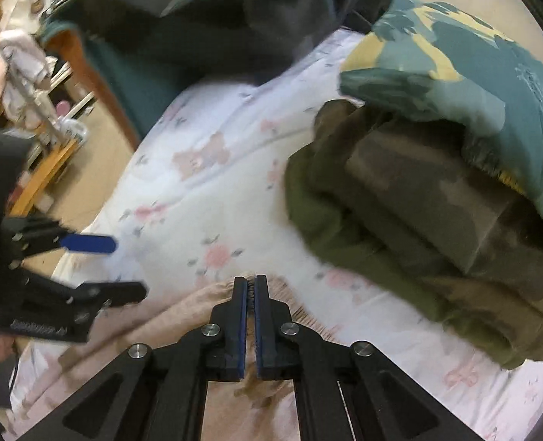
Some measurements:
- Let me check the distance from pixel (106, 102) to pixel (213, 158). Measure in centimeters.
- 13.8 cm
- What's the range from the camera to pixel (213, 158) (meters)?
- 0.207 m
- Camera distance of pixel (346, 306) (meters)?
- 0.146 m
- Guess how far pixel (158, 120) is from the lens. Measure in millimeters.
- 231 mm
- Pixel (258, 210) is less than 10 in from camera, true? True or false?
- true
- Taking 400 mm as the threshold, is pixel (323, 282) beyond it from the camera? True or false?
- false
